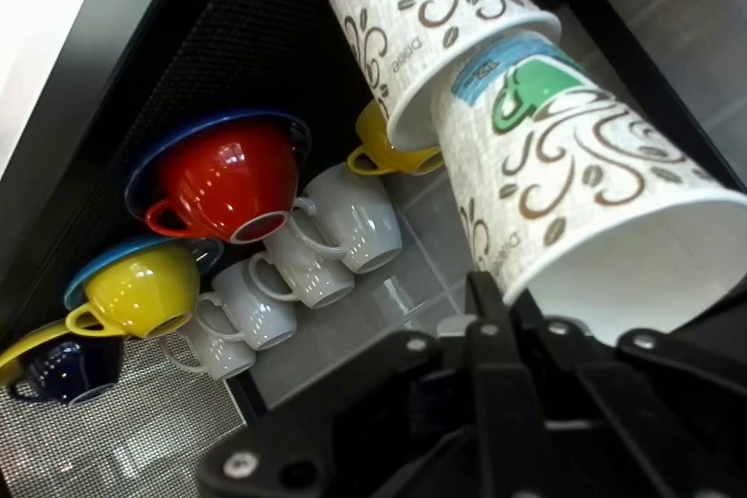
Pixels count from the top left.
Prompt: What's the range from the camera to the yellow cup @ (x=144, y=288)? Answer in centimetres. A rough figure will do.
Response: 43 cm.

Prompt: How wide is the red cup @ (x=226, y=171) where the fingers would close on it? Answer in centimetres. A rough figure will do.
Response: 9 cm.

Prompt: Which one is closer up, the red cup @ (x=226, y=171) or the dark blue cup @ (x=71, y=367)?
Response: The red cup.

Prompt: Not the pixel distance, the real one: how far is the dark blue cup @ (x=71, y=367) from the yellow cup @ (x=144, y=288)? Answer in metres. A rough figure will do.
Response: 0.16 m.

